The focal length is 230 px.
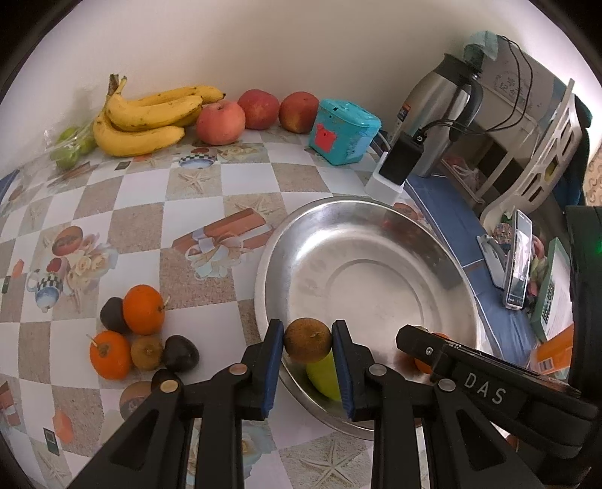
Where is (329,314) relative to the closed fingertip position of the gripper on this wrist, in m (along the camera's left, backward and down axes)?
(-0.021, -0.064, 0.008)

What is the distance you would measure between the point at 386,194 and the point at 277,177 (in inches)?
5.83

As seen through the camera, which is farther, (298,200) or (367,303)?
(298,200)

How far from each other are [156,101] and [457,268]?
0.469 meters

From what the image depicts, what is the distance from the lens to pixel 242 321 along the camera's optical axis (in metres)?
0.172

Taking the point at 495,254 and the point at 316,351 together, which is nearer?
the point at 316,351

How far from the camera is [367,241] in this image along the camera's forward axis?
249 millimetres

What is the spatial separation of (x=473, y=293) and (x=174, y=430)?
0.353 meters

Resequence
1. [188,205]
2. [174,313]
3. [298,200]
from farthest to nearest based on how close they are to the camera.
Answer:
[298,200] → [188,205] → [174,313]

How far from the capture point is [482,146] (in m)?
0.562

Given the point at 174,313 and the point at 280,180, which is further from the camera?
the point at 280,180

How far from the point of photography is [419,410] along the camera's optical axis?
0.205ft

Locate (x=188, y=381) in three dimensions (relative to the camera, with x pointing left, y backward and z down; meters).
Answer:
(0.084, -0.136, 0.084)

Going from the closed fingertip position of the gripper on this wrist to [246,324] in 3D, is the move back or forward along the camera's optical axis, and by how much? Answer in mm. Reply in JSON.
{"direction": "forward", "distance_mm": 42}

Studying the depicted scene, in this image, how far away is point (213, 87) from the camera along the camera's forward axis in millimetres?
261

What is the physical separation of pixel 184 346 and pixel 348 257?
171mm

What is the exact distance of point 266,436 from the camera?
0.130 m

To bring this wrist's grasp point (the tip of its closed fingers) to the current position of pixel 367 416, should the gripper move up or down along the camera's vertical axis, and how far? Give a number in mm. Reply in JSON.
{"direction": "down", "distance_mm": 18}

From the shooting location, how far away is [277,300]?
17.6cm

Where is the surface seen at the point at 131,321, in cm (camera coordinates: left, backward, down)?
(11.9, -12.2, 3.9)

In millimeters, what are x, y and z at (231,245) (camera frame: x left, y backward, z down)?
(67, -205, -18)

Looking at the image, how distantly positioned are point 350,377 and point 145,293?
0.459 feet

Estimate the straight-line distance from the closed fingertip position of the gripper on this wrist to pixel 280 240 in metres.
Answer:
0.079

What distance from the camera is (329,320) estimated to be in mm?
192

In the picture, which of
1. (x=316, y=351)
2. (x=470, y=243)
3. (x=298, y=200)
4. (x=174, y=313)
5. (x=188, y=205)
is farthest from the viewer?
(x=470, y=243)

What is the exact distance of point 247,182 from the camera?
25.4 cm

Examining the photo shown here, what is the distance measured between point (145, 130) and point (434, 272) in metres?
0.423
